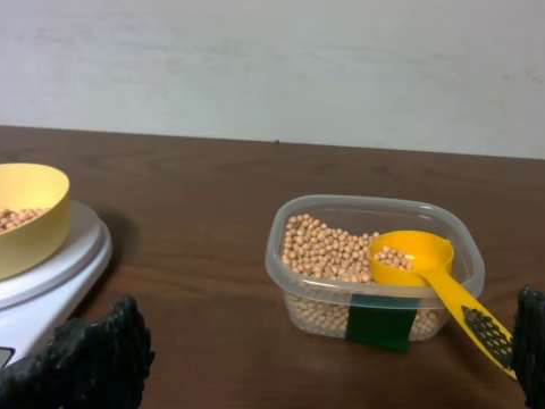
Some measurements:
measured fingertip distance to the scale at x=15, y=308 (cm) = 28
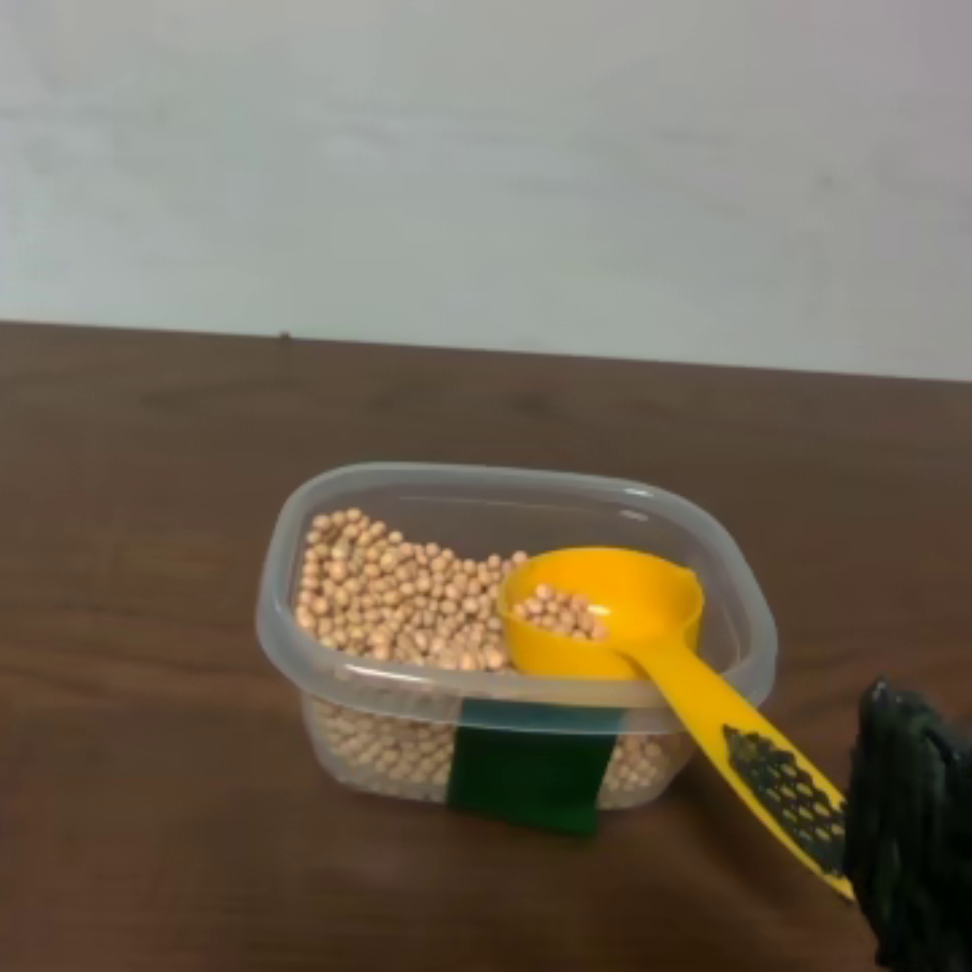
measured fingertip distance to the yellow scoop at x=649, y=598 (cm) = 22
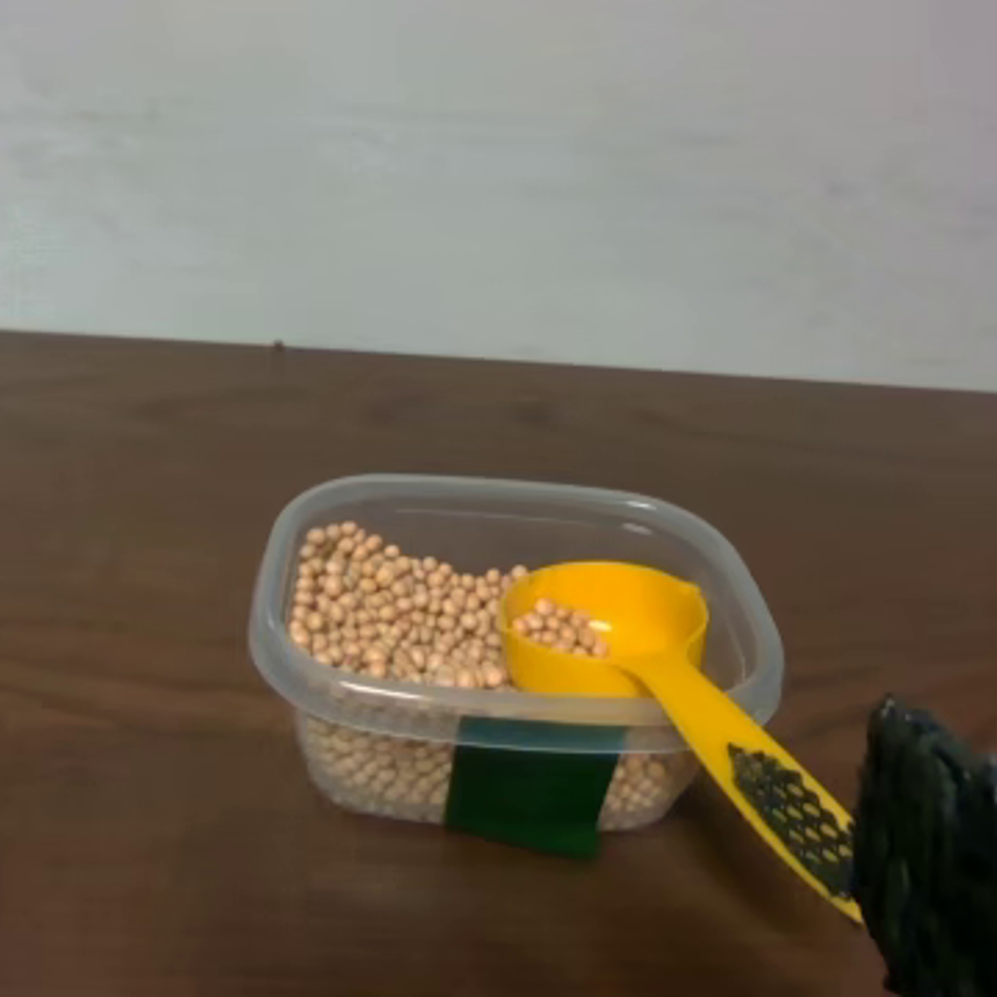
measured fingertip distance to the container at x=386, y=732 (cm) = 15
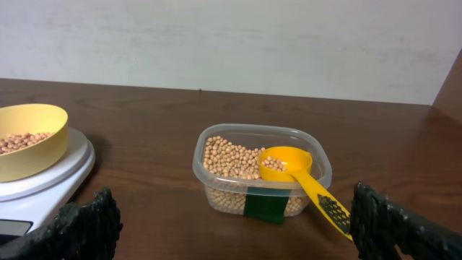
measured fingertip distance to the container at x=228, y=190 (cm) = 15
